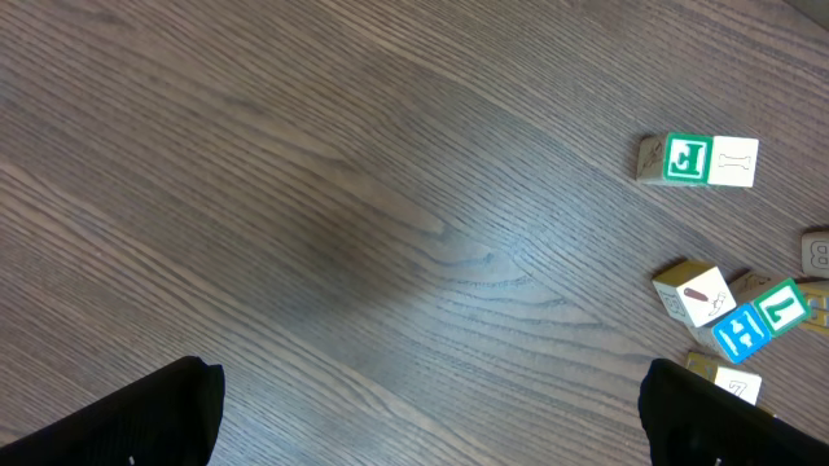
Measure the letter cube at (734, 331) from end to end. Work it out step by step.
Real size ≈ 3.7 cm
Edge pixels: (709, 349), (758, 315)
Size in the image = √((758 − 709)² + (349 − 315)²) = 60 px
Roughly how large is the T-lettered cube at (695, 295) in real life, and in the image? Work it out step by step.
Real size ≈ 4.2 cm
Edge pixels: (679, 264), (709, 321)
Size in the image = √((709 − 679)² + (321 − 264)²) = 64 px
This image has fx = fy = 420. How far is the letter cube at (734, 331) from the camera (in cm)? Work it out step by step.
Distance = focal length × real size / size in the image = 420 × 3.7 / 60 = 25.9 cm
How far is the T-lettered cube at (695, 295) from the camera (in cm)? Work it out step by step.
Distance = focal length × real size / size in the image = 420 × 4.2 / 64 = 27.6 cm
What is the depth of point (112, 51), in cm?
28.3
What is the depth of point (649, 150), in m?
0.281
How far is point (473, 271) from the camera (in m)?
0.297
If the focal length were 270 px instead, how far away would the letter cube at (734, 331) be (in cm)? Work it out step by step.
Distance = focal length × real size / size in the image = 270 × 3.7 / 60 = 16.6 cm
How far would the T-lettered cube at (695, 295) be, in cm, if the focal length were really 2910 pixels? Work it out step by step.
Distance = focal length × real size / size in the image = 2910 × 4.2 / 64 = 191.0 cm
